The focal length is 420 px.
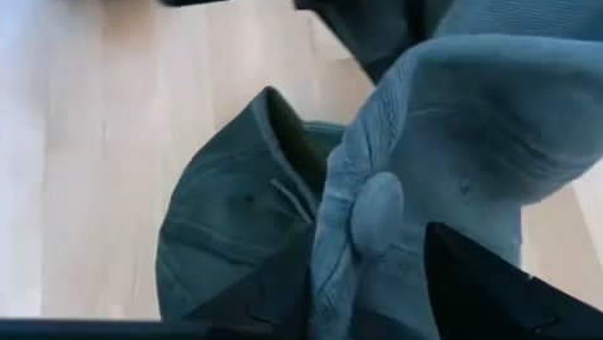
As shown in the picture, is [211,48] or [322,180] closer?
[322,180]

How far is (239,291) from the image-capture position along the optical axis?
0.224 ft

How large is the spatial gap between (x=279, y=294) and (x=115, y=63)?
1.269 ft

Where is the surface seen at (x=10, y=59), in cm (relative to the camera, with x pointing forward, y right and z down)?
(40.4, -26.5, -10.1)

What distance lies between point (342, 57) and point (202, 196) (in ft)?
0.579

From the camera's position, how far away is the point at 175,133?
0.368 m

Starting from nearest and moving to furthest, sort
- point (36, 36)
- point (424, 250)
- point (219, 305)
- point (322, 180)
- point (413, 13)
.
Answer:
point (219, 305) → point (424, 250) → point (413, 13) → point (322, 180) → point (36, 36)

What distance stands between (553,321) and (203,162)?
11.62 inches

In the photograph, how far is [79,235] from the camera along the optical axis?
1.134 ft

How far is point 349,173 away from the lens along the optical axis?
3.75 inches

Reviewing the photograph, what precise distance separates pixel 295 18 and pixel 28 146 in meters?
0.258

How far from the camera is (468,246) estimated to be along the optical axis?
0.285 feet

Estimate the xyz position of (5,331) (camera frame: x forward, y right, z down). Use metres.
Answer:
(0.036, -0.024, 0.013)

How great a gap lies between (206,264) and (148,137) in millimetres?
127

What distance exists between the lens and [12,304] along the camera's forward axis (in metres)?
0.332

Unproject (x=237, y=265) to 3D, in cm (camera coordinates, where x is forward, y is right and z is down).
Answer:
(31.4, -4.7, 7.1)

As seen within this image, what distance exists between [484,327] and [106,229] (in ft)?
1.093

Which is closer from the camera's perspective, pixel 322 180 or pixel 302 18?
pixel 322 180

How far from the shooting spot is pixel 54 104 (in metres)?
0.386

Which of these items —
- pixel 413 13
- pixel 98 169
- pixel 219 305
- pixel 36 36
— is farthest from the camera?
pixel 36 36

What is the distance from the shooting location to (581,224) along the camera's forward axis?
1.028 ft

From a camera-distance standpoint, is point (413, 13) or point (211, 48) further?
point (211, 48)

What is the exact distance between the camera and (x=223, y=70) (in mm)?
385
